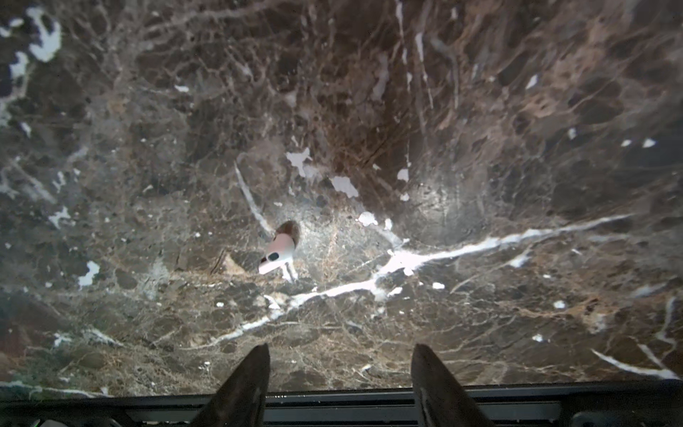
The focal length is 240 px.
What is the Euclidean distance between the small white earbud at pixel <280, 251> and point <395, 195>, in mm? 63 mm
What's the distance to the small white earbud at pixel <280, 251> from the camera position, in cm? 12.2 cm
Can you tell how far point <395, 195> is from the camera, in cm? 11.7 cm
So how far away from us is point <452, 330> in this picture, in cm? 15.2 cm
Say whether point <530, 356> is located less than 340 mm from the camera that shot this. Yes
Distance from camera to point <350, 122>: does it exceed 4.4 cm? Yes
